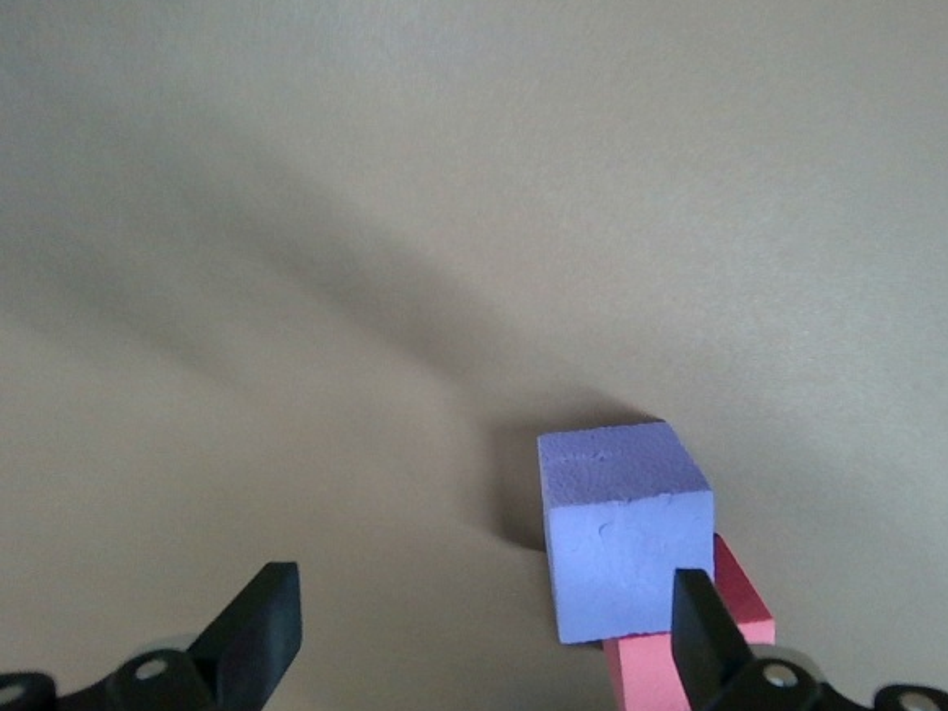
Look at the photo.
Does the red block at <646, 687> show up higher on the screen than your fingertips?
No.

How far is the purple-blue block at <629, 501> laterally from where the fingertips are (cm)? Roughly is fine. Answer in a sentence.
I need to move sideways to line up with the purple-blue block at <629, 501>, and the move is 5 centimetres right.

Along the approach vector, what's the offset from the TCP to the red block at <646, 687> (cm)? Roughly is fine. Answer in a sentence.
The red block at <646, 687> lies ahead of the gripper tips, along the gripper axis, by 7 centimetres.

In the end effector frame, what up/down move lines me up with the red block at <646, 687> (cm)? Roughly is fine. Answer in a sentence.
The up/down offset of the red block at <646, 687> from the tool axis, in the gripper frame, is 7 centimetres down.

